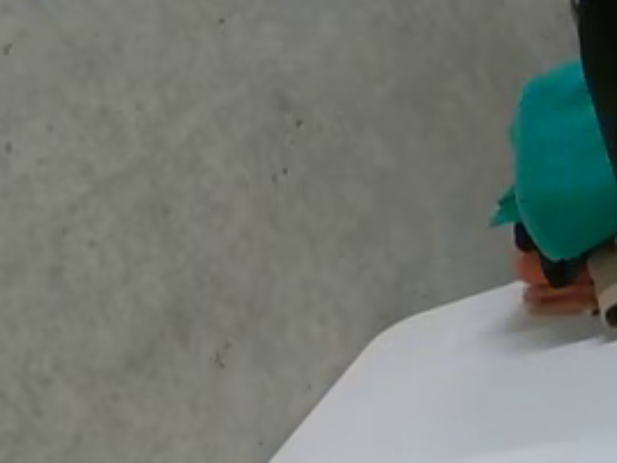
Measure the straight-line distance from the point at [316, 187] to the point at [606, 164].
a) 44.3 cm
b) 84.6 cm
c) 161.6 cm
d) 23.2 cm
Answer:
a
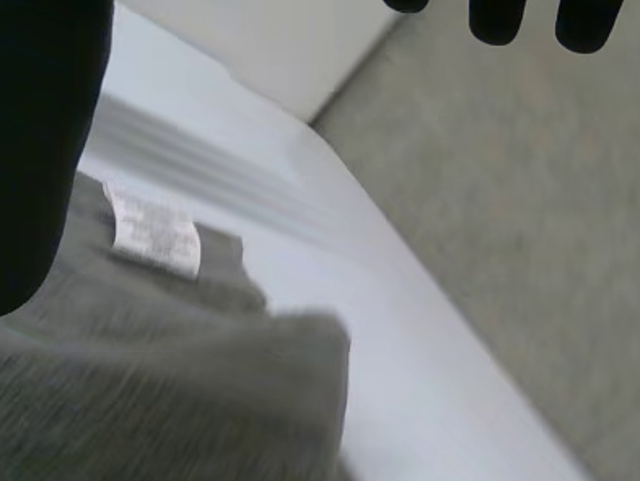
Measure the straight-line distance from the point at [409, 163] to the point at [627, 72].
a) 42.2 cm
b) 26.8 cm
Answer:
b
